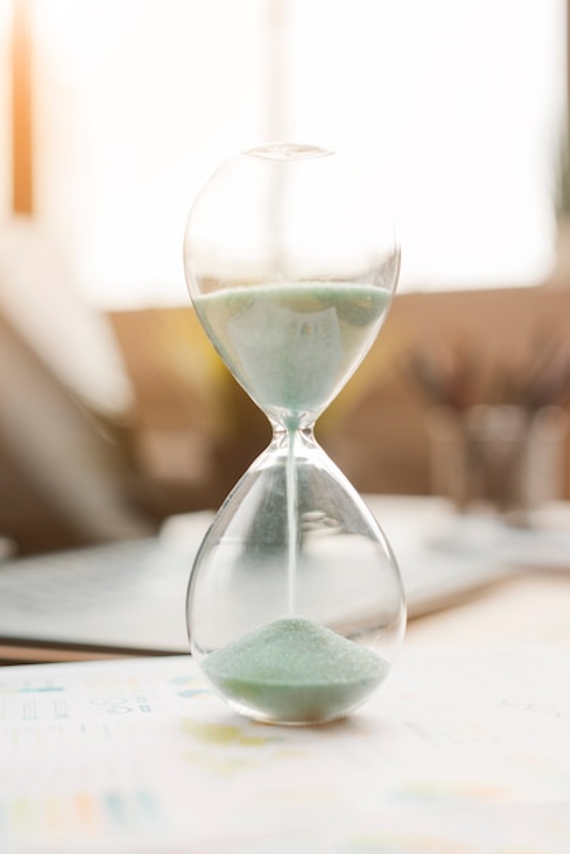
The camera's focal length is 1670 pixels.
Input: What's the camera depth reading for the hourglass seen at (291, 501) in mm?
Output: Estimated at 436 millimeters.
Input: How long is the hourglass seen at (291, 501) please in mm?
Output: About 150 millimeters.
